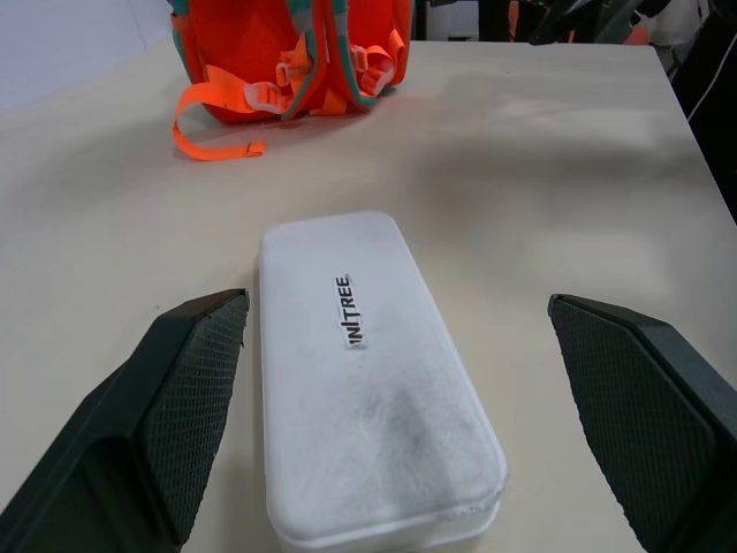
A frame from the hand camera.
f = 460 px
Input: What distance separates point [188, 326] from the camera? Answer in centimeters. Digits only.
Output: 7.3
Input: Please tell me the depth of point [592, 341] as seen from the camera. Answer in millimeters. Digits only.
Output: 85
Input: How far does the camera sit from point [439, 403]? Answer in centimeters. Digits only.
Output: 14.3
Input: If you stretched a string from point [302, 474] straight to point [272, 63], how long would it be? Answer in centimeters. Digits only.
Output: 35.1
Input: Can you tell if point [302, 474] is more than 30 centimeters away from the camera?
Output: No.
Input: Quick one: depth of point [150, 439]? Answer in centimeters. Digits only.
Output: 5.9
